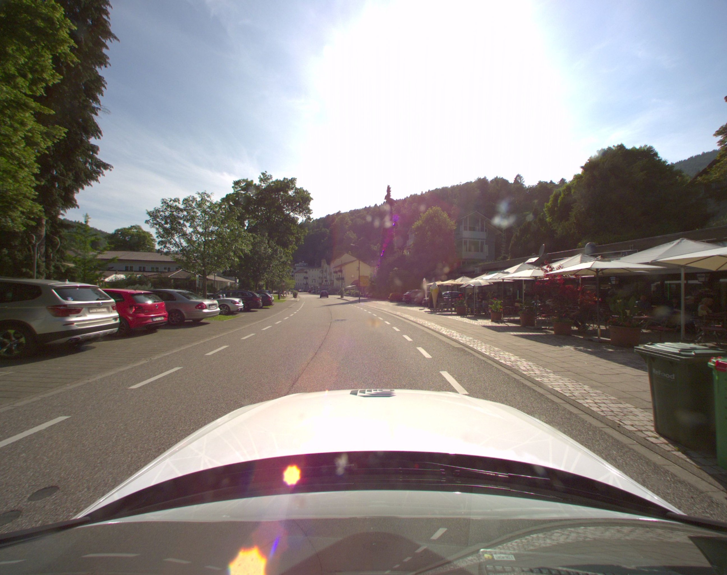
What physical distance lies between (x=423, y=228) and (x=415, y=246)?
10.8 ft

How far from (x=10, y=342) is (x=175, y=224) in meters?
9.02

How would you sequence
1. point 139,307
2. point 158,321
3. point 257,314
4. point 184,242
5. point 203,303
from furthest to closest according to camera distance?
point 257,314 → point 184,242 → point 203,303 → point 158,321 → point 139,307

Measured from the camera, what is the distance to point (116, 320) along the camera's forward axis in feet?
24.0

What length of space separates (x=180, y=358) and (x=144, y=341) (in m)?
2.98

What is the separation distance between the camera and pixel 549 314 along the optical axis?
35.6ft

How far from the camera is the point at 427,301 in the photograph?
2349 centimetres

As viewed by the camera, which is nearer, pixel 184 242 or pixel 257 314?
pixel 184 242

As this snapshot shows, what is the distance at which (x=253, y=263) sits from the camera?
23.4m

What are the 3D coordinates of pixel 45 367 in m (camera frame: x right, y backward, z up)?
(-6.18, -5.20, -1.54)

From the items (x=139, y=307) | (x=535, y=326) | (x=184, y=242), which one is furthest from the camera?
(x=184, y=242)

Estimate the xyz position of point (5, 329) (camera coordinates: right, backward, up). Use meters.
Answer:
(-7.56, -5.67, -0.90)

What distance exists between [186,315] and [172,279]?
1924 inches

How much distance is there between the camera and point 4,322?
18.5ft

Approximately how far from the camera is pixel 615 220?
2880cm

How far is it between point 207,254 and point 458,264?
3691 centimetres

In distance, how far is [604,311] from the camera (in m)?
8.70

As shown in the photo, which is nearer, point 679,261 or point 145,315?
point 679,261

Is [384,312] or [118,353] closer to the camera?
[118,353]

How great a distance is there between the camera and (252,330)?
10315 mm

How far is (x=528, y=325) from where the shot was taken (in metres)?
10.8

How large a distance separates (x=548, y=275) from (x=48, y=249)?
29.2m

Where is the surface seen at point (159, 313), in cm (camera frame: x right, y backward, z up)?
(-718, -932, -92)
